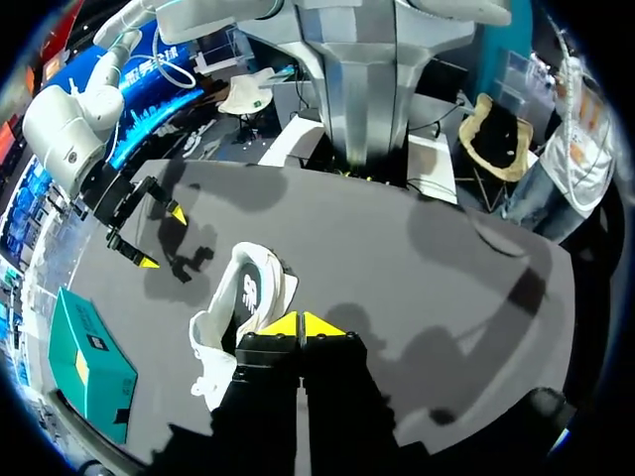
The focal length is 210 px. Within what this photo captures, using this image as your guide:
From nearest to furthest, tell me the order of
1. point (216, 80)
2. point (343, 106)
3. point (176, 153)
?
point (343, 106)
point (176, 153)
point (216, 80)

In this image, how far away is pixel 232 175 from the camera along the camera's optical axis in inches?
20.36

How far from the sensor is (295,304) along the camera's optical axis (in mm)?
331

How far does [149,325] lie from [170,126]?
3.692 meters

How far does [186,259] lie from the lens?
406 millimetres

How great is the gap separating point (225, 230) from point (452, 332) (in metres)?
0.482

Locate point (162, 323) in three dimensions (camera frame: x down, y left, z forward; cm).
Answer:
(18.3, 31.2, 33.5)

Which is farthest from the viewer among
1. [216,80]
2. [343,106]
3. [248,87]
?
[216,80]

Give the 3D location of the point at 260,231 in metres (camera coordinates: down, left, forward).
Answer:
(-0.011, 0.100, 0.413)

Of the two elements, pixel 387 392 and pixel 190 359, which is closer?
pixel 387 392

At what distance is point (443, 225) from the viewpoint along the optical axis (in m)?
0.361

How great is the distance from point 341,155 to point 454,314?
694 millimetres

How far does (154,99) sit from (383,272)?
2669 millimetres

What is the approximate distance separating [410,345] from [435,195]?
58.1 centimetres

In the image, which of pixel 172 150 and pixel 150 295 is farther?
pixel 172 150

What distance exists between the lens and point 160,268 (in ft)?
1.329

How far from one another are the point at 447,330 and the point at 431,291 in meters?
0.077

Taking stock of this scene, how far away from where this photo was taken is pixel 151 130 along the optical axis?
1614 millimetres

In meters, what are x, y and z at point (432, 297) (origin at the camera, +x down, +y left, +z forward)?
(0.101, -0.205, 0.301)

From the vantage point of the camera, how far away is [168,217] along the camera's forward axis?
482mm

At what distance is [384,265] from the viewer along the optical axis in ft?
1.126

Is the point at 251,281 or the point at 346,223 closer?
the point at 251,281

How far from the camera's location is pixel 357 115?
57.7 centimetres
